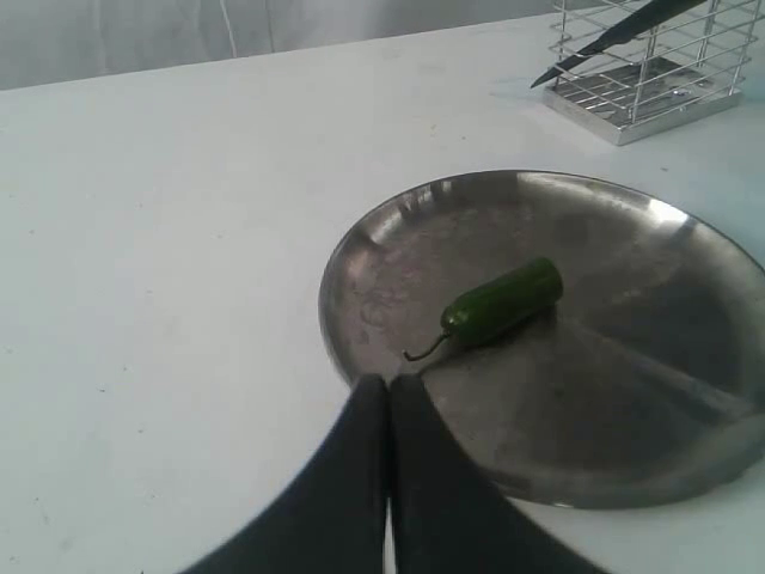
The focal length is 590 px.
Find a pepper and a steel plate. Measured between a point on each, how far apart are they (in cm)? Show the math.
Pepper: pixel (493, 307), depth ≈ 30.8 cm
Steel plate: pixel (619, 401), depth ≈ 28.2 cm
Offset in the image plane ≈ 6.9 cm
Depth offset = 30.8 − 28.2 = 2.6 cm
Distance = √(offset in the image plane² + depth offset²) = √(6.9² + 2.6²) = 7.4 cm
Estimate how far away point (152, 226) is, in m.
0.418
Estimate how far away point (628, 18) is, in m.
0.507
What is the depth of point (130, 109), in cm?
59.9
